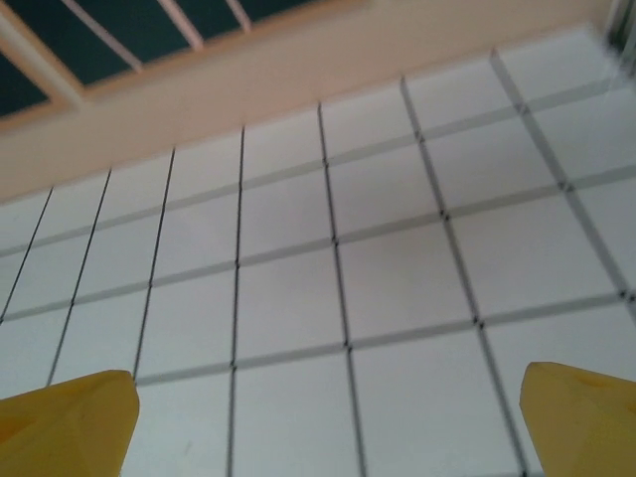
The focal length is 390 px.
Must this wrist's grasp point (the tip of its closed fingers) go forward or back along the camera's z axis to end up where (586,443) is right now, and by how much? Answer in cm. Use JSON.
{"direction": "back", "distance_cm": 2.2}

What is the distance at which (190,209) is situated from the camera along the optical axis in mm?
447

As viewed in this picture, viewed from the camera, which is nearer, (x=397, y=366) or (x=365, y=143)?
(x=397, y=366)

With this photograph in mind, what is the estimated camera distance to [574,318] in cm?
27.2

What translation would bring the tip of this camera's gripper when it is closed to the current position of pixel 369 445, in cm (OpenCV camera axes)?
(3.4, 10.6, 17.7)

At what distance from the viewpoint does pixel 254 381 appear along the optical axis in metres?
0.319

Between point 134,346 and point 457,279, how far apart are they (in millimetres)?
301

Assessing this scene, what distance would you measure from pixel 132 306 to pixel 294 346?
0.187 metres

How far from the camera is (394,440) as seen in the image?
267 mm

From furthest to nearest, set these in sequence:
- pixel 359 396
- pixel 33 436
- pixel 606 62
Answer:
pixel 606 62, pixel 359 396, pixel 33 436

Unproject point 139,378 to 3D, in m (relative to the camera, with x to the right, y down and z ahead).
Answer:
(-0.161, 0.123, 0.353)

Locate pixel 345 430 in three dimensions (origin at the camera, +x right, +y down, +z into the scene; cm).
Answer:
(2.0, 13.5, 28.0)

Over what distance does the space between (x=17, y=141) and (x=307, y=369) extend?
0.471 m

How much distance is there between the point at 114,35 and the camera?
391 mm

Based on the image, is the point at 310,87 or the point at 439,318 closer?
the point at 439,318

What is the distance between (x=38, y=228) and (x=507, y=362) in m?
0.569

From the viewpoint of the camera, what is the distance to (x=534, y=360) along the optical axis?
0.267 m

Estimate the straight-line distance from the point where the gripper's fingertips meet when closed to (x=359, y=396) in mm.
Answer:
213

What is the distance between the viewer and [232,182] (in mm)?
448

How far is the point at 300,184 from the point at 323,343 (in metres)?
0.174

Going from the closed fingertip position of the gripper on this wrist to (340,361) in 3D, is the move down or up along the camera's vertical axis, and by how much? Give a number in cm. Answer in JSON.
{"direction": "down", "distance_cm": 5.8}

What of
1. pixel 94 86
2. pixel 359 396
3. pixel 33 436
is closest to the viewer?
pixel 33 436

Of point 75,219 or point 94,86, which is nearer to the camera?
point 94,86

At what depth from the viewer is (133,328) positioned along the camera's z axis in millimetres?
383

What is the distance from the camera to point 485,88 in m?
0.407

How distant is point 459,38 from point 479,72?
42mm

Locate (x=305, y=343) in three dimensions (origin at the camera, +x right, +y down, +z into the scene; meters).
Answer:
(-0.010, 0.083, 0.323)
